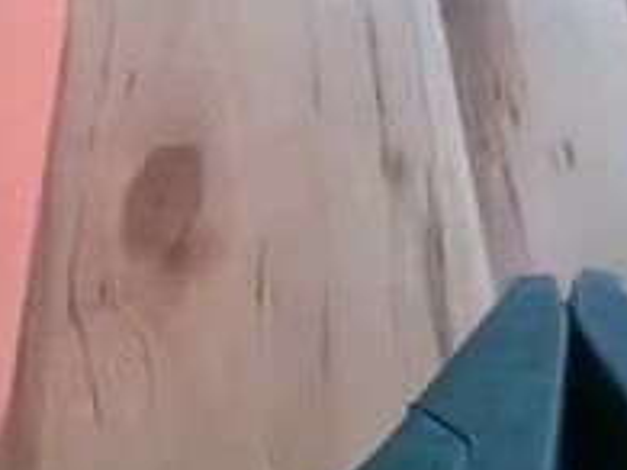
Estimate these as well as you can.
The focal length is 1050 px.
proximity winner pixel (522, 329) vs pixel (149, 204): pixel (522, 329)
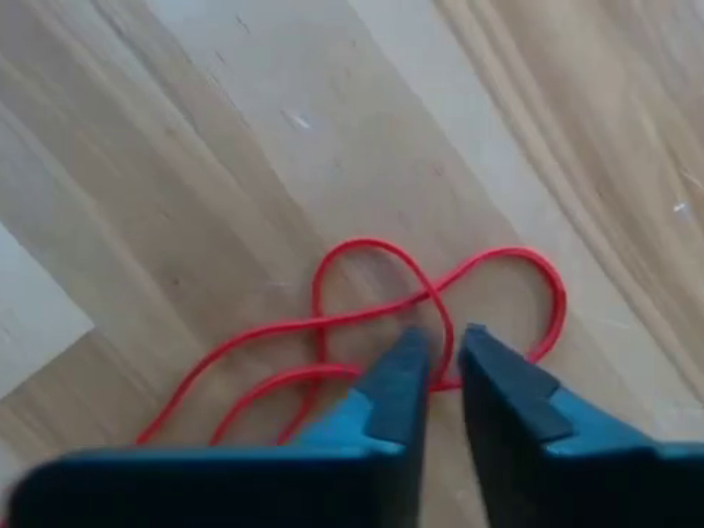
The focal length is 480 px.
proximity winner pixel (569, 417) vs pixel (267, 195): pixel (569, 417)
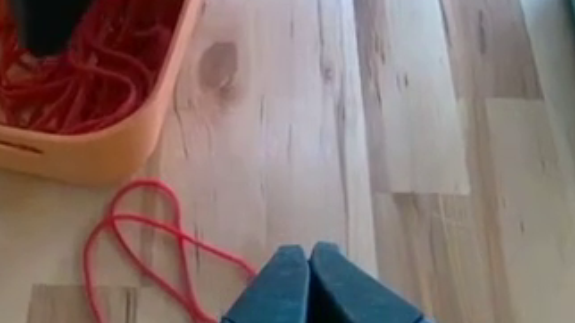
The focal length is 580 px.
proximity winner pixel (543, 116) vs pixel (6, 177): pixel (6, 177)
